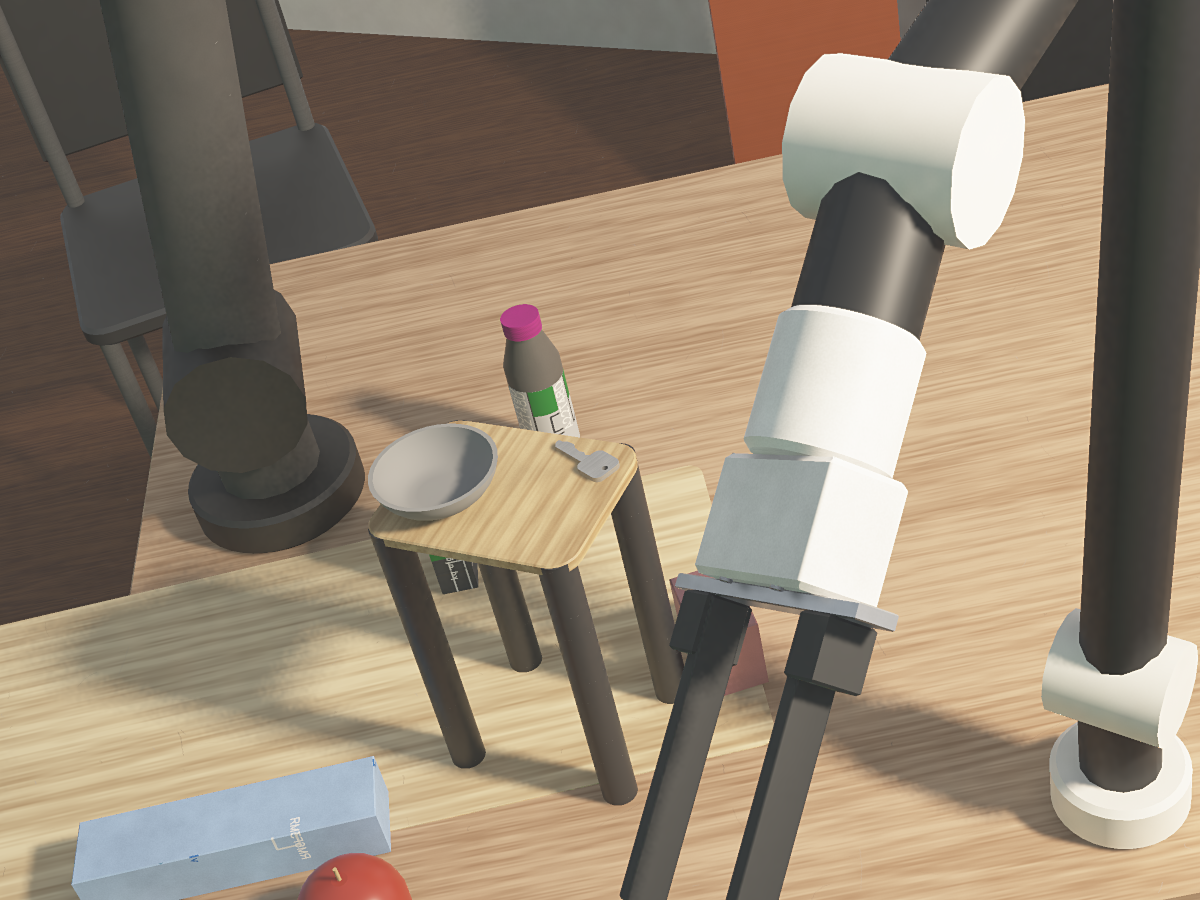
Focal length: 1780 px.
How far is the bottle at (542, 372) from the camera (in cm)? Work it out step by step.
Real size ~ 4.4 cm
Opposite edges: (507, 382), (562, 367)
Apparent size = sqrt((562 - 507)**2 + (382 - 367)**2) = 57 px
Depth = focal length * real size / apparent size = 1780 * 4.4 / 57 = 137.4 cm
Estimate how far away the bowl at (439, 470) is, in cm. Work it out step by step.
Real size ~ 7.9 cm
Opposite edges: (372, 493), (497, 451)
Apparent size = sqrt((497 - 372)**2 + (493 - 451)**2) = 132 px
Depth = focal length * real size / apparent size = 1780 * 7.9 / 132 = 106.5 cm
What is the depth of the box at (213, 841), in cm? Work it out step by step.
Real size ~ 20.5 cm
Opposite edges: (73, 873), (388, 802)
Apparent size = sqrt((388 - 73)**2 + (873 - 802)**2) = 323 px
Depth = focal length * real size / apparent size = 1780 * 20.5 / 323 = 113.0 cm
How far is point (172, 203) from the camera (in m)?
1.244
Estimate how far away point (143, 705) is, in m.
1.305
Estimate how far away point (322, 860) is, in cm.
115.2
